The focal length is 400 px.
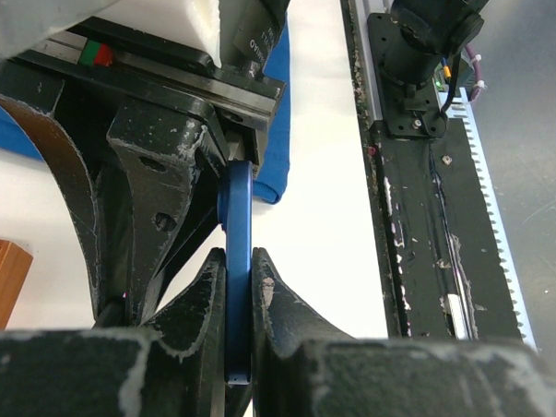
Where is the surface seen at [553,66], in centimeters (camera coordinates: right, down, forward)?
(37.5, -19.4, 57.4)

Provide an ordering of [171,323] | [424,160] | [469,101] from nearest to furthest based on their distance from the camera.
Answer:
[171,323] < [424,160] < [469,101]

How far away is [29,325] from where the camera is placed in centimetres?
34.6

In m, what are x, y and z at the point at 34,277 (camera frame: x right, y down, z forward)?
(-0.234, 0.066, 0.362)

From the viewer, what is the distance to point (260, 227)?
1.371 ft

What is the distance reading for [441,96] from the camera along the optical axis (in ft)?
1.715

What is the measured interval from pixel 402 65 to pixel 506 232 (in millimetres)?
223

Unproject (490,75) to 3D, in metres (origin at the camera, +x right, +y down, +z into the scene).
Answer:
(0.282, -0.178, 0.552)

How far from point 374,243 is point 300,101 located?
0.629ft

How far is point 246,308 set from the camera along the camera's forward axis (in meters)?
0.090

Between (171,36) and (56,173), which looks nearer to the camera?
(171,36)

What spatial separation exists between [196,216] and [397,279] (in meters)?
0.310

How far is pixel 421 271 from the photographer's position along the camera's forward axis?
0.426 m

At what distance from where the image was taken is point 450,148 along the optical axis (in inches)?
19.34

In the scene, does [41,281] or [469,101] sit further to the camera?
[469,101]

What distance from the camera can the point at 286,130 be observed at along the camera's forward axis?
1.474ft

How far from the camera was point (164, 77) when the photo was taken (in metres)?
0.101

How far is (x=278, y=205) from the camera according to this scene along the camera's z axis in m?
0.431

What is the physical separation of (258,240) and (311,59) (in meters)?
0.258

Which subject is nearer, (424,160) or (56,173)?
(56,173)

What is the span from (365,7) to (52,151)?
0.558 metres

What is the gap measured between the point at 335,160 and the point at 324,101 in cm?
8.3

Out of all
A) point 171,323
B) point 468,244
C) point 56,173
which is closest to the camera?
point 171,323
